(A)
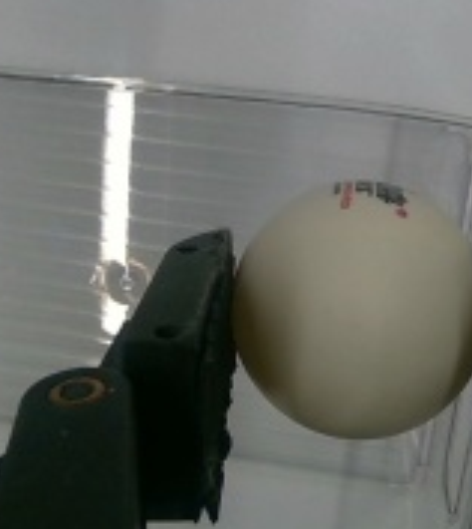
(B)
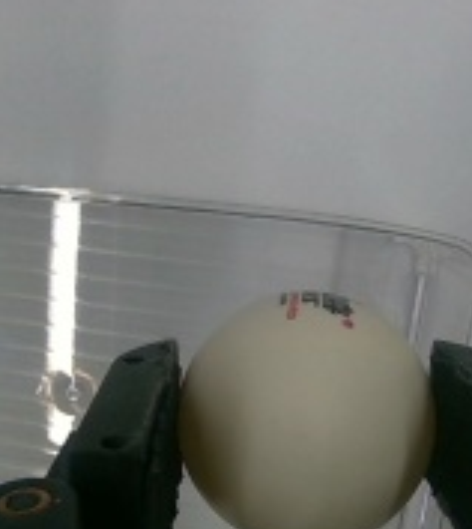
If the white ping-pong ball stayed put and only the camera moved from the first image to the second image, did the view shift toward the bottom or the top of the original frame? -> the top
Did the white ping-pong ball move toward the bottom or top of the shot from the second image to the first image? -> top
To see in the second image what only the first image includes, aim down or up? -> down
